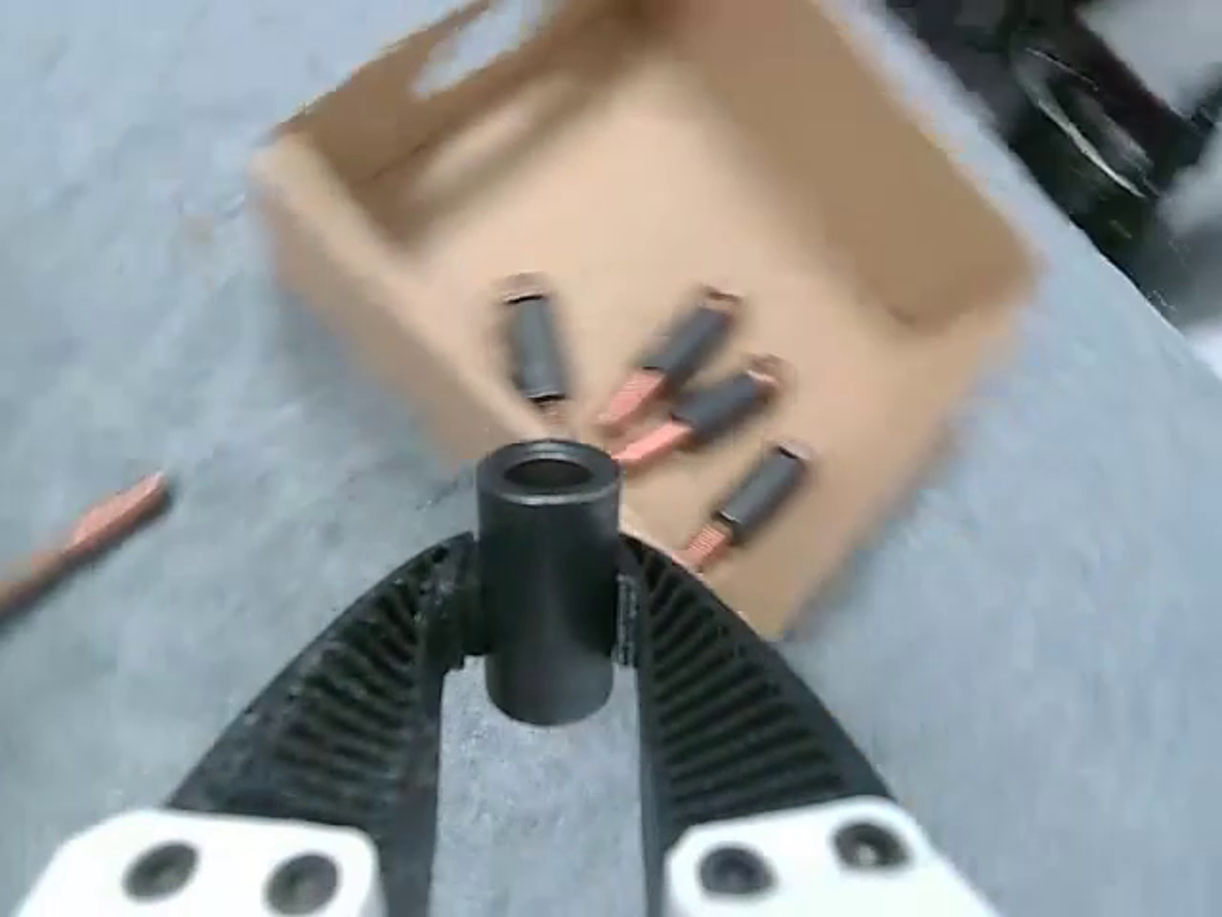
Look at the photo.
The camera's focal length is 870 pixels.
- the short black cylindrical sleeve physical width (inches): 0.8
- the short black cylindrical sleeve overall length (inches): 1.7
